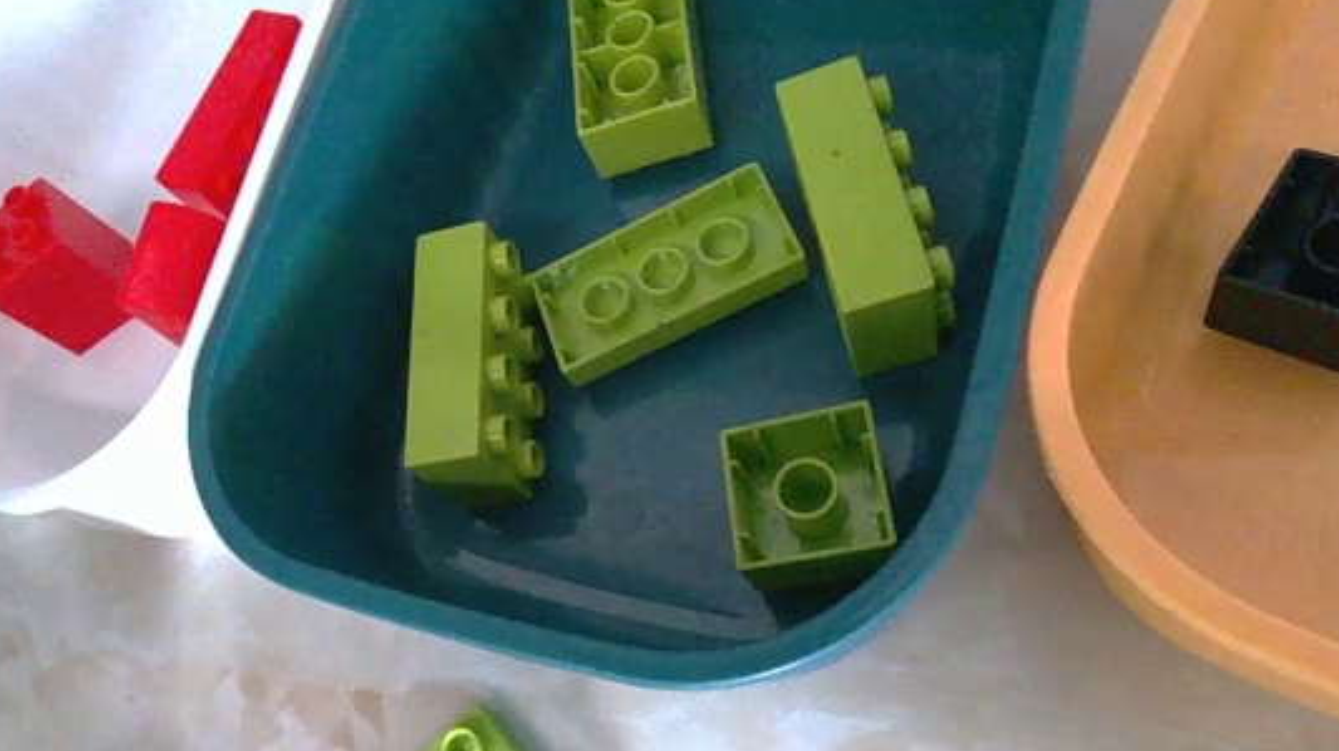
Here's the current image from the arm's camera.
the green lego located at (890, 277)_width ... 24 millimeters
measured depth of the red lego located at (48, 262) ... 295 millimeters
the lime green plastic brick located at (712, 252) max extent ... 64 millimeters
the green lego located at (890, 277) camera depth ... 200 millimeters
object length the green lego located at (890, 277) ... 70 millimeters
